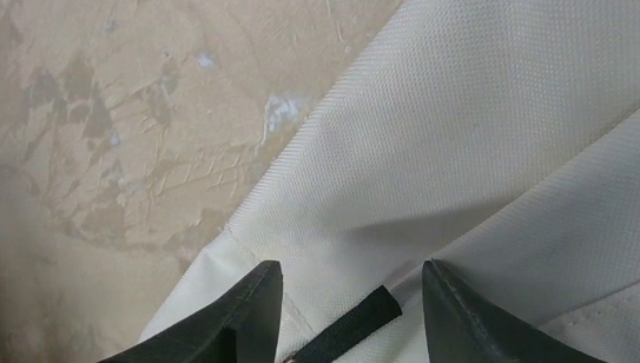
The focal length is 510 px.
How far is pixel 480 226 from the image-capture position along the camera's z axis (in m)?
0.14

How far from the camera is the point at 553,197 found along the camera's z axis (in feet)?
0.41

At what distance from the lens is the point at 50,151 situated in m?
0.30

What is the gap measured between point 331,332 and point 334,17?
0.11m

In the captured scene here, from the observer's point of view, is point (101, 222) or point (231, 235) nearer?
point (231, 235)

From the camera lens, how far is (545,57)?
126 millimetres

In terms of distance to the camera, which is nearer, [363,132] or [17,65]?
[363,132]

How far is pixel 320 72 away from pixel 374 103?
0.04 metres

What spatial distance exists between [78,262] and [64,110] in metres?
0.09

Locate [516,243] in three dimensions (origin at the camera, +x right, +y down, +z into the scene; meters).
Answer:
(0.052, 0.016, 0.132)

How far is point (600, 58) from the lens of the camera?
12.0cm

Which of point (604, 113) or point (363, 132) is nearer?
point (604, 113)

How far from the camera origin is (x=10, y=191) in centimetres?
33.8

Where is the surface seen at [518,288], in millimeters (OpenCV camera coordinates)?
(55, 30, 136)

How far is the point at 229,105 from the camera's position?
21.5cm

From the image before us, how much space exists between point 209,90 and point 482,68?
125 mm

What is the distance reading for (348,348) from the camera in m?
0.17
